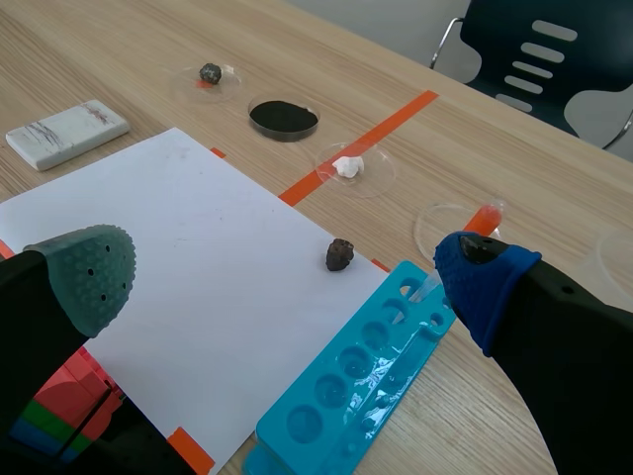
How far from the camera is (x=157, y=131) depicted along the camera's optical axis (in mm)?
437

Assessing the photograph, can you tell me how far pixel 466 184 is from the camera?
17.61 inches

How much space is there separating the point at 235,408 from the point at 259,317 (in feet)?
0.232

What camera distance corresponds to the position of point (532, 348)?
0.082 metres

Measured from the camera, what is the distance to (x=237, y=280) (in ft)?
1.080

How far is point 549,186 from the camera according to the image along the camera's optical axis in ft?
1.524

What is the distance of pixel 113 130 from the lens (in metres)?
0.415

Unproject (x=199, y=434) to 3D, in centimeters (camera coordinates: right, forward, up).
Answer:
(-8.1, 25.3, -13.1)

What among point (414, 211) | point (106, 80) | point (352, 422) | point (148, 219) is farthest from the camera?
point (106, 80)

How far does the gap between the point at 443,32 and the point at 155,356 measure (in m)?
1.193

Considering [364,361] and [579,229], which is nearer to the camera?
[364,361]

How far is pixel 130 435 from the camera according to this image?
247 mm

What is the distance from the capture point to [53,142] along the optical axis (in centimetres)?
38.8

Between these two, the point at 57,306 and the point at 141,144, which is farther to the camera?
the point at 141,144

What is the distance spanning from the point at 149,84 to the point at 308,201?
0.913 feet

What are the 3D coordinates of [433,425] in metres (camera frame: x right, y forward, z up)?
(0.079, 0.275, -0.136)

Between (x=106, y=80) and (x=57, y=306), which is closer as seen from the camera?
(x=57, y=306)

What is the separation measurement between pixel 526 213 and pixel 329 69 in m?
0.344

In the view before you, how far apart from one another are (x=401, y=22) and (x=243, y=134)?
38.26 inches

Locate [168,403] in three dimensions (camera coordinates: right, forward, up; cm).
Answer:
(-10.6, 26.3, -11.5)

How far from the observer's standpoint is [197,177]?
399 millimetres

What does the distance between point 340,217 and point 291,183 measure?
6.7 cm

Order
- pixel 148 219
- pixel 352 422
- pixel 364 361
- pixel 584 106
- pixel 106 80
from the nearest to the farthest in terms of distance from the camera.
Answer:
pixel 352 422
pixel 364 361
pixel 148 219
pixel 106 80
pixel 584 106
